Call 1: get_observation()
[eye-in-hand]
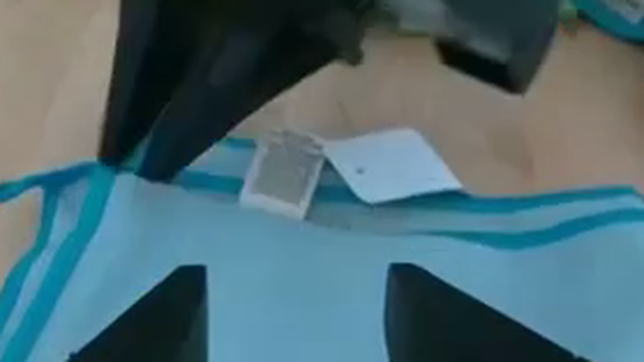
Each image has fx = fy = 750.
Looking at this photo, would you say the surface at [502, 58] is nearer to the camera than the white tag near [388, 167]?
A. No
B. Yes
B. Yes
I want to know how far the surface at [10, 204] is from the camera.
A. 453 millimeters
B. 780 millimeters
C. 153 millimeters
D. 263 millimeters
D. 263 millimeters
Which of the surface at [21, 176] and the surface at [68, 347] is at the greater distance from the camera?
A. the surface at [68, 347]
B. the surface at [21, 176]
B. the surface at [21, 176]
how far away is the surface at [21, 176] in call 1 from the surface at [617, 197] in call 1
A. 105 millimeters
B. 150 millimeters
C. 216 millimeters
C. 216 millimeters
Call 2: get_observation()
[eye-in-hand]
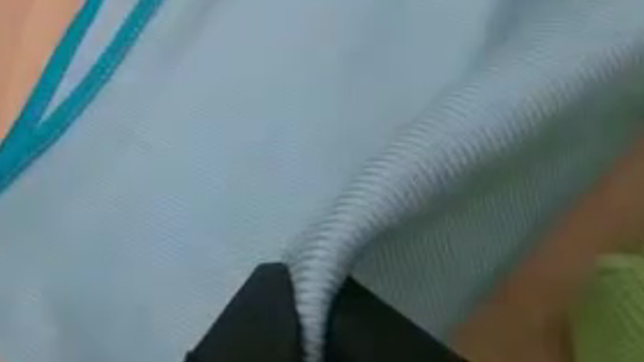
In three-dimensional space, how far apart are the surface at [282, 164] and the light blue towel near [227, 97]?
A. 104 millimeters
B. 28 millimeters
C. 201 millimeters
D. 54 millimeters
B. 28 millimeters
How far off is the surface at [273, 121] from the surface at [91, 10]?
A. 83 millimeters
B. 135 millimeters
A. 83 millimeters
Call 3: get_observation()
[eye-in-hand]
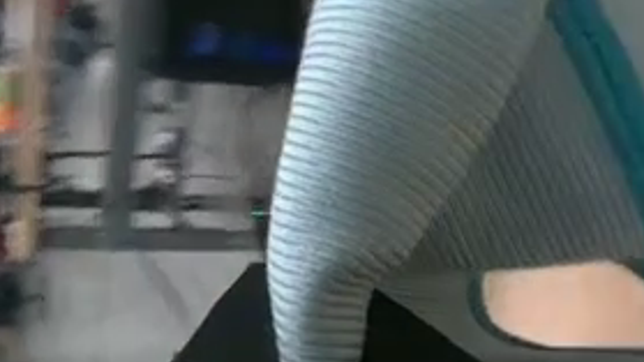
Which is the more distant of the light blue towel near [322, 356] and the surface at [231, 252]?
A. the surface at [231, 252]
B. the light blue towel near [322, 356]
A. the surface at [231, 252]
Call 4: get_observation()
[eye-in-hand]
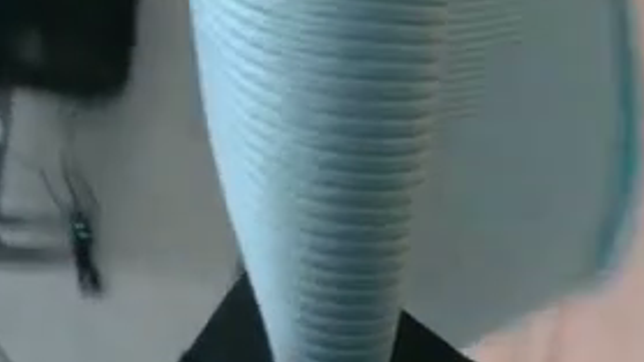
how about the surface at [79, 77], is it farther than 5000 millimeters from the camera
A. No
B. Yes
A. No
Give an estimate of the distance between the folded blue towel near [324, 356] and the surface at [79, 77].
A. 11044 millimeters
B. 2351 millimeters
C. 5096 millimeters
B. 2351 millimeters
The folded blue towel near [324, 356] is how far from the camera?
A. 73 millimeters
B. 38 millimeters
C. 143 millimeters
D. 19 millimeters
A. 73 millimeters
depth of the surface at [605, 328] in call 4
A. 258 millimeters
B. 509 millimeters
A. 258 millimeters
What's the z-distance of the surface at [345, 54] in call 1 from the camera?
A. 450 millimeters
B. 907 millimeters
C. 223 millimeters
C. 223 millimeters
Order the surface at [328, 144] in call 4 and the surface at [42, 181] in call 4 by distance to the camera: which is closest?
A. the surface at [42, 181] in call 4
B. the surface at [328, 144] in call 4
B. the surface at [328, 144] in call 4
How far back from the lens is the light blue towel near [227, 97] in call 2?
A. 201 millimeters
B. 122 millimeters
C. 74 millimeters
A. 201 millimeters
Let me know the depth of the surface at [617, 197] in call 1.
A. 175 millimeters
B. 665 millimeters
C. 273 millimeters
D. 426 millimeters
C. 273 millimeters
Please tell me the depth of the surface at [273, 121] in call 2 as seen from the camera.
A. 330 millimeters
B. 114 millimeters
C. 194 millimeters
C. 194 millimeters
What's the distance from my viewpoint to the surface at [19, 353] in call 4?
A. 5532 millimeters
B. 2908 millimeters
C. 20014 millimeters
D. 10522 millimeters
B. 2908 millimeters
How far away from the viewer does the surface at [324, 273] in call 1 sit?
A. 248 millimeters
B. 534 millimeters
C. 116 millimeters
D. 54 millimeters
A. 248 millimeters
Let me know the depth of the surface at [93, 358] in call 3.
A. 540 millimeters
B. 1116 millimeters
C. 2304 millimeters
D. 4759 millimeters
D. 4759 millimeters
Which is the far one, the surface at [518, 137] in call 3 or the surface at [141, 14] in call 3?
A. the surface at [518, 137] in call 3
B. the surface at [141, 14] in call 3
B. the surface at [141, 14] in call 3
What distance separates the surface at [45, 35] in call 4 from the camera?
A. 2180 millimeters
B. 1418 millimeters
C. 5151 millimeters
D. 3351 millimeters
A. 2180 millimeters
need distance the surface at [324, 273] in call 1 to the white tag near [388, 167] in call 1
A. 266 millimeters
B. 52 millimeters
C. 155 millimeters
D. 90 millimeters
B. 52 millimeters
